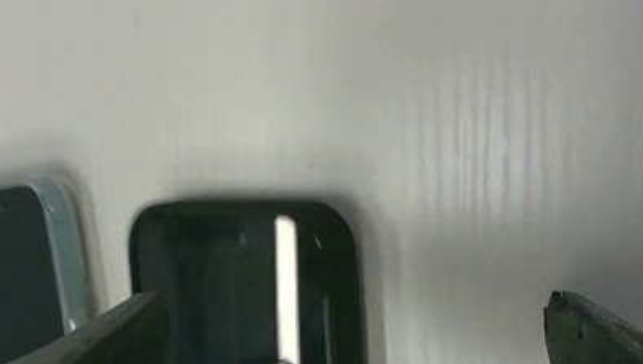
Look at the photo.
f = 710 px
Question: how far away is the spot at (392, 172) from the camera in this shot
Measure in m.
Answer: 0.169 meters

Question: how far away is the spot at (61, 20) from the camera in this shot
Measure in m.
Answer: 0.236 meters

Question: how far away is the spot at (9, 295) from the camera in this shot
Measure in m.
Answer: 0.252 meters

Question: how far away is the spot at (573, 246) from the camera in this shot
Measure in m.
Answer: 0.145 meters

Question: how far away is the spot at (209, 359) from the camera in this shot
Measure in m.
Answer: 0.198 meters

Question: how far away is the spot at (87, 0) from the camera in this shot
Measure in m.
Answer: 0.227 meters

